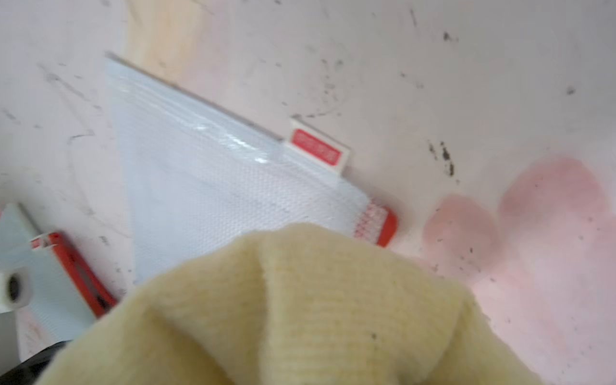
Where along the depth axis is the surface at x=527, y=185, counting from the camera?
Approximately 10.6 cm.
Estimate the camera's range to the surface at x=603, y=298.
Approximately 10.4 cm.
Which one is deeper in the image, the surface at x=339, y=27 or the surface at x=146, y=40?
The surface at x=146, y=40.
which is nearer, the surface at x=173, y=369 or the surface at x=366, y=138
The surface at x=173, y=369.
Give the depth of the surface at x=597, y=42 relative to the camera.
Approximately 8.5 cm.
